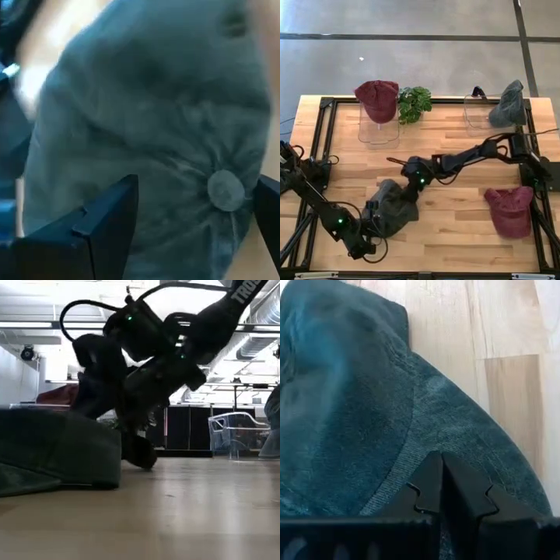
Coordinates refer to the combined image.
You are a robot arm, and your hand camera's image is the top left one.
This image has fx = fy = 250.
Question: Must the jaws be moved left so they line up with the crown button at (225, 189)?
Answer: no

